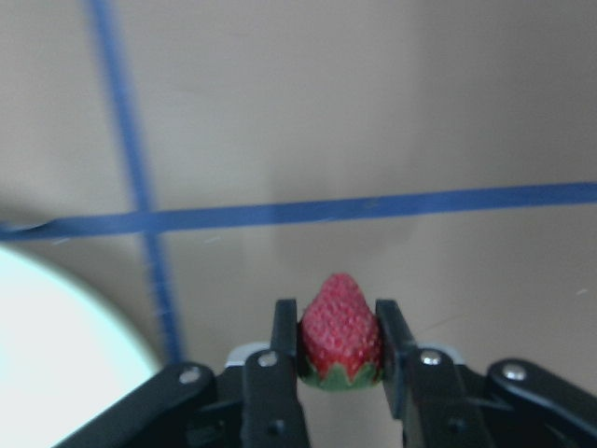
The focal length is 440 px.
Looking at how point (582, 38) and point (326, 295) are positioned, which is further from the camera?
point (582, 38)

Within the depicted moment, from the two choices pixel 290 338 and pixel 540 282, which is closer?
pixel 290 338

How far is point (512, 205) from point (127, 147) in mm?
168

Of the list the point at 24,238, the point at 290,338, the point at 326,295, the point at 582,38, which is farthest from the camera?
the point at 24,238

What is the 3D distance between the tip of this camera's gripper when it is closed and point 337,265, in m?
0.045

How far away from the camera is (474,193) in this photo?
0.191 metres

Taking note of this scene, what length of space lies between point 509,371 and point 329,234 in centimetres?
10.3

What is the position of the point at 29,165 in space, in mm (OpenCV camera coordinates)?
(-117, -24, 185)

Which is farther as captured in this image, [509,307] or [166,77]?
[509,307]

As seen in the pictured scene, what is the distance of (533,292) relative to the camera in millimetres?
206

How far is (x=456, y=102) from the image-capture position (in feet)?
0.590

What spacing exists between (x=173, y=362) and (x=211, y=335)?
2.4 cm

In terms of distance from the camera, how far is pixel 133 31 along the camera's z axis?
0.557 feet

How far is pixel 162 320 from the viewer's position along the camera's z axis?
0.678 feet

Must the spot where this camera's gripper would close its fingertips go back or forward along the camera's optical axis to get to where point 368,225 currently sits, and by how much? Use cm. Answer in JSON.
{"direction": "forward", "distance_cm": 3.6}

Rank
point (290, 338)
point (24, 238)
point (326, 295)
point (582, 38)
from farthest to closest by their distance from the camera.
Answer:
point (24, 238), point (582, 38), point (326, 295), point (290, 338)

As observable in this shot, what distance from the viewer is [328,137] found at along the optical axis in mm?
183

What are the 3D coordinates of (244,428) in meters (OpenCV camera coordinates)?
(-0.011, 0.038, 0.081)

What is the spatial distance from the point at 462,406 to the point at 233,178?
131 millimetres

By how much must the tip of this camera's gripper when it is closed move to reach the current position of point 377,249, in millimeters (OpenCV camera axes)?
(21, -26, 39)

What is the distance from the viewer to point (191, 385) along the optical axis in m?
0.103

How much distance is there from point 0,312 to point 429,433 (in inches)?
7.84

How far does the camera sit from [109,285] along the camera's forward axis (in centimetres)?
20.1

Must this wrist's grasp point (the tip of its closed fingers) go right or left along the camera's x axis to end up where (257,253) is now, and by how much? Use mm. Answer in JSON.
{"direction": "left", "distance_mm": 33}

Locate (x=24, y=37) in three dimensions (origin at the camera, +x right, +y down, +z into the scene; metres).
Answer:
(-0.110, -0.072, 0.170)

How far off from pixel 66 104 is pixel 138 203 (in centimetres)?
4.8

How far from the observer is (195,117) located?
0.180 m
